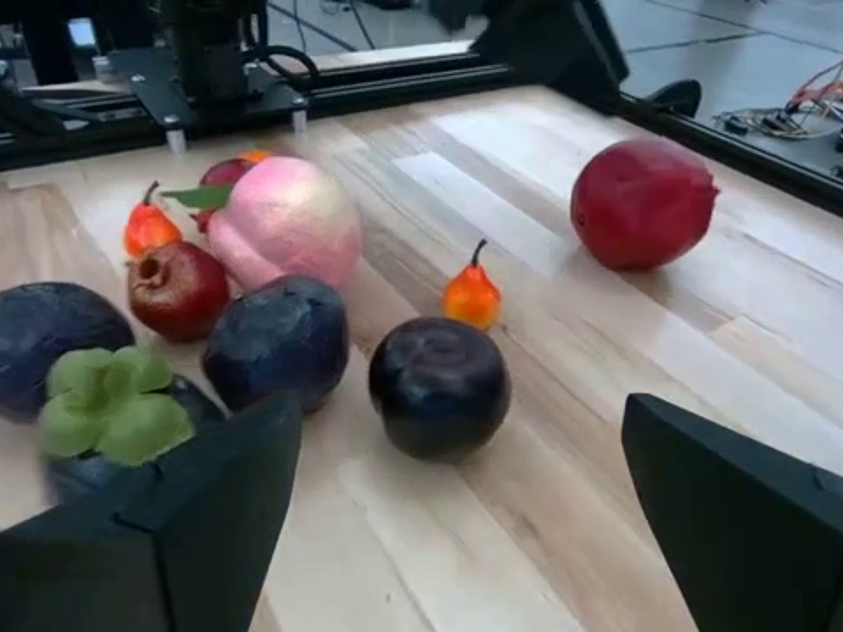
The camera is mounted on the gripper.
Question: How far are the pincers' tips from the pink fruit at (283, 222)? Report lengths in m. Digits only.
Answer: 0.190

